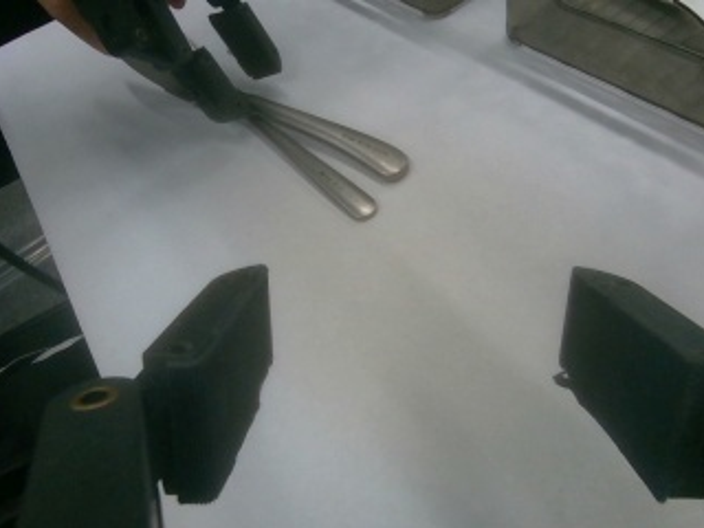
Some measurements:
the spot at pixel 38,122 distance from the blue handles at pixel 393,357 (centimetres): not in view
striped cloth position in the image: not in the image
utensil handles pixel: 364,150
depth reading for the spot at pixel 161,265 (centimetres): 23.6
